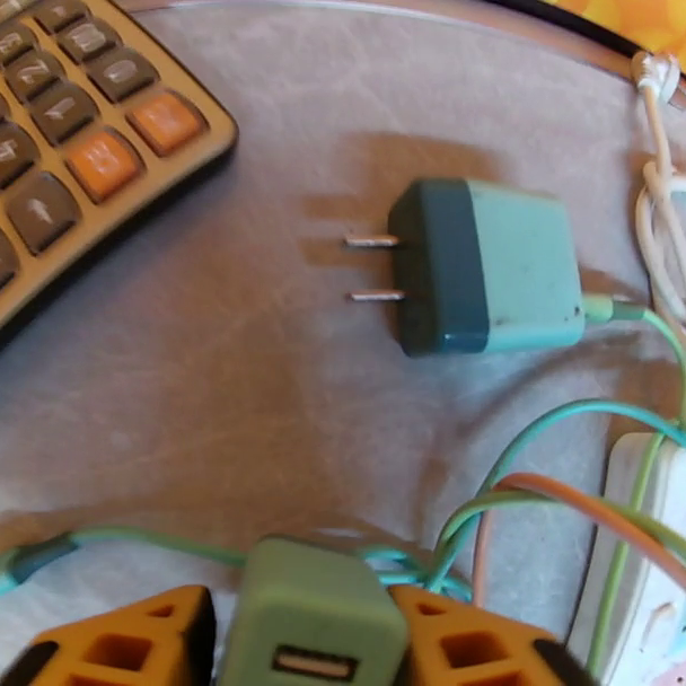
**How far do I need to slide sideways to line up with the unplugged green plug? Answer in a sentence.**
Relative to the jaws, the side-to-side position of the unplugged green plug is 2 millimetres to the right.

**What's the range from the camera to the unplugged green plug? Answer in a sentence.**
The z-distance from the camera to the unplugged green plug is 64 millimetres.

